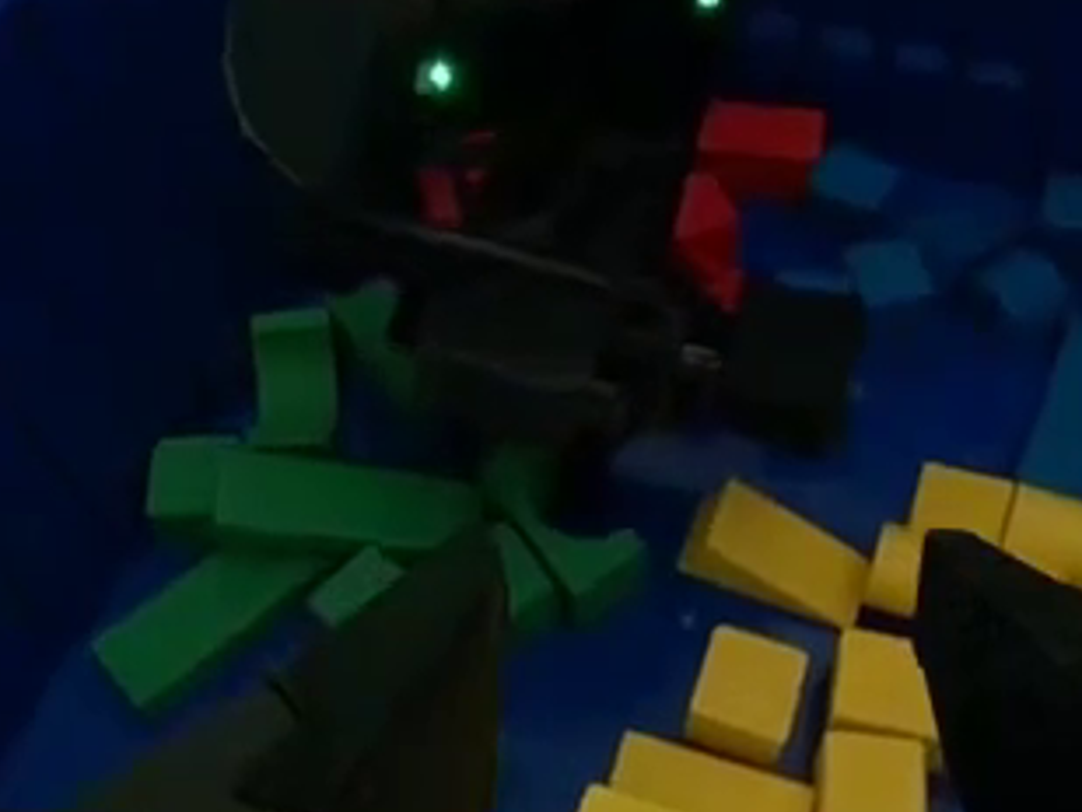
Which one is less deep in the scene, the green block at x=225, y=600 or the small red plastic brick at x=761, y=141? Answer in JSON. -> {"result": "green block"}
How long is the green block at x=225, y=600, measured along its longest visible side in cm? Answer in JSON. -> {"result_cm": 6.7}
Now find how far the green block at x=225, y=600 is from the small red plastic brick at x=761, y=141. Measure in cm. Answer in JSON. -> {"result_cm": 27.5}
